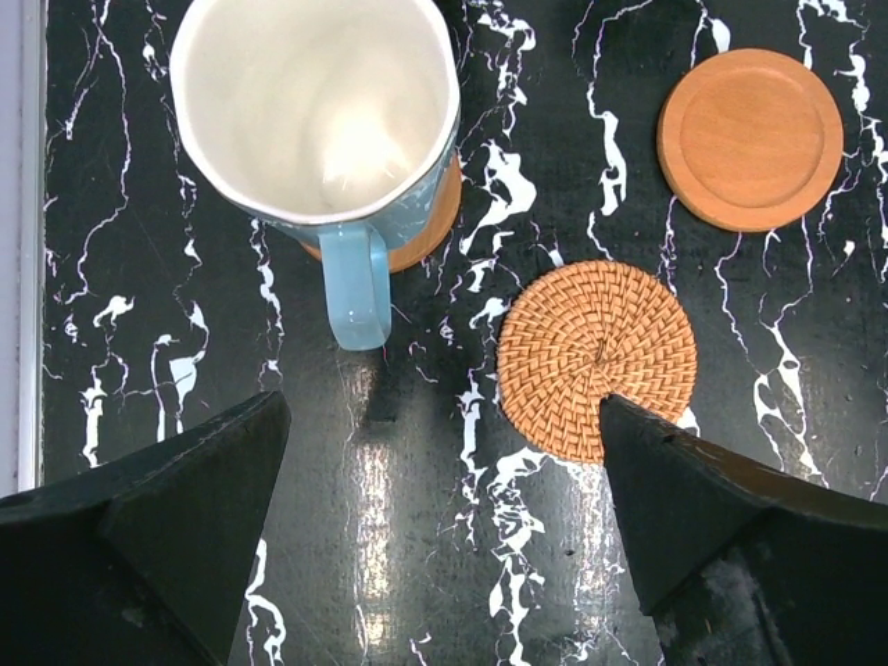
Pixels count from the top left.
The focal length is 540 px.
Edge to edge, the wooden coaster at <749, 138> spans 91 mm.
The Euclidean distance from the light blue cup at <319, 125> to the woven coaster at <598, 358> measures 169 mm.
